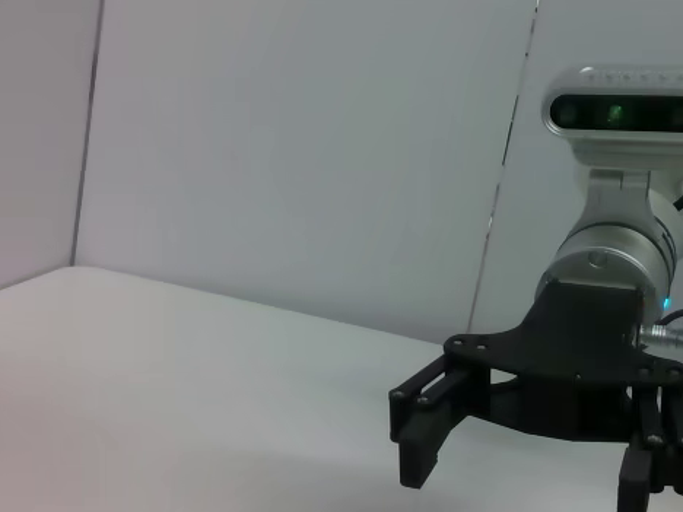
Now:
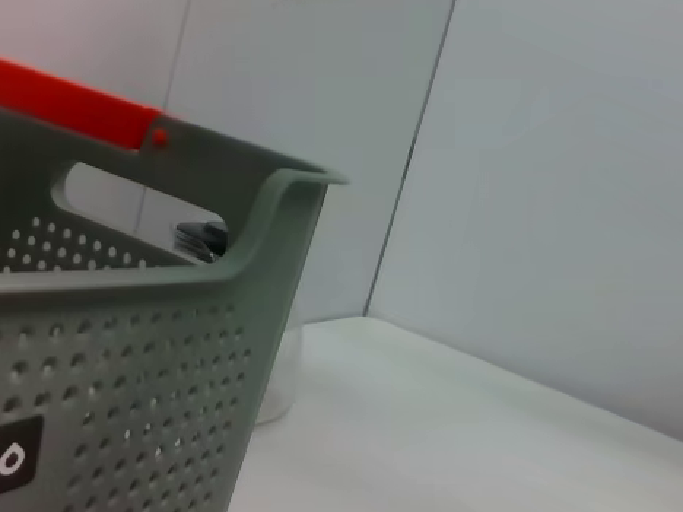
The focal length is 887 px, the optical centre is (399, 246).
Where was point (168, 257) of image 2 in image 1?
out of view
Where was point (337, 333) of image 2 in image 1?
[36, 294]
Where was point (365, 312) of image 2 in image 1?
[72, 261]
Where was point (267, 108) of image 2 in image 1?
out of view
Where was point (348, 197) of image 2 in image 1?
[17, 133]
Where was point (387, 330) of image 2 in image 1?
[99, 277]
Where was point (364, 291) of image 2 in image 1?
[63, 236]
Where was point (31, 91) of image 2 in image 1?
out of view
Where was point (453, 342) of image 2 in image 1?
[179, 276]
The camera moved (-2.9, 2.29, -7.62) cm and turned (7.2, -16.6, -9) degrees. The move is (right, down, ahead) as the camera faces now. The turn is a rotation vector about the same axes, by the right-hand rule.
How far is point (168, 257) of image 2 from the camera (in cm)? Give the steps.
Match in image 1: out of view, so can't triangulate
Estimated depth ≈ 43.5 cm
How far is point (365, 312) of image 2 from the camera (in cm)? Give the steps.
Match in image 1: (72, 261)
Lens distortion: small
Corrected for the turn = (72, 261) rotated by (-7.2, 16.6, 9) degrees = (334, 340)
Shift in x = 334 - 365 = -31 px
Pixels from centre = 334 - 399 = -65 px
Depth = (focal length · move right - pixels from centre · move ahead) / shift = (887 · (-2.9) - (-65) · (-7.62)) / (-31) = (-2572.3 - 495.3) / (-31) = -3067.6 / (-31) = 99.0 cm
